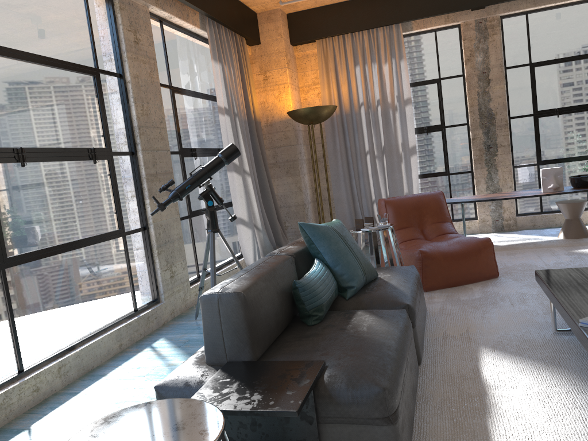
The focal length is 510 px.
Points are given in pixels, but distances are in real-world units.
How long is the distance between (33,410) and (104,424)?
1682 mm

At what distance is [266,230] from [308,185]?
128 centimetres

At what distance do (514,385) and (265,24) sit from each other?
555 cm

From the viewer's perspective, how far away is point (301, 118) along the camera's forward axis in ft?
19.7

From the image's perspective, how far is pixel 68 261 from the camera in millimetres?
3355

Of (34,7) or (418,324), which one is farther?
(34,7)

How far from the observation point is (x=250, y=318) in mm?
2119

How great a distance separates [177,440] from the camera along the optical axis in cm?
135

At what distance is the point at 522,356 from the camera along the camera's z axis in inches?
106

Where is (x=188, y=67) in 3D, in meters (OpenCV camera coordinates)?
(-1.09, -1.58, 5.24)

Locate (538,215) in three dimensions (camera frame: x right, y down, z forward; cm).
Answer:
(312, -7, 650)

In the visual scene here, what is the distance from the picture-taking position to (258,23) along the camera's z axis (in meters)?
6.63

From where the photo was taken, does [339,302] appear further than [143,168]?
No

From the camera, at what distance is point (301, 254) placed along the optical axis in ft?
9.79

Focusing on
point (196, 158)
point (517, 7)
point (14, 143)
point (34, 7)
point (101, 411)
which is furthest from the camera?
point (517, 7)

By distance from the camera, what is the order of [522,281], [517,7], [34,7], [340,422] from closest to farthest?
1. [340,422]
2. [34,7]
3. [522,281]
4. [517,7]

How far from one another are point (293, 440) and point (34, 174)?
2.33m

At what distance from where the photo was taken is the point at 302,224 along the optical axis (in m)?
2.98

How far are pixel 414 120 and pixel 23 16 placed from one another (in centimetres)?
492

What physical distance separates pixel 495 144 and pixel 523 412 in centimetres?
495

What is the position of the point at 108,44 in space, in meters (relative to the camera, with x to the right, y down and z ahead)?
(-1.45, -1.38, 3.99)

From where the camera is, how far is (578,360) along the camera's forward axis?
8.41 feet

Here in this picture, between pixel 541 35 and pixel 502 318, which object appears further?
pixel 541 35
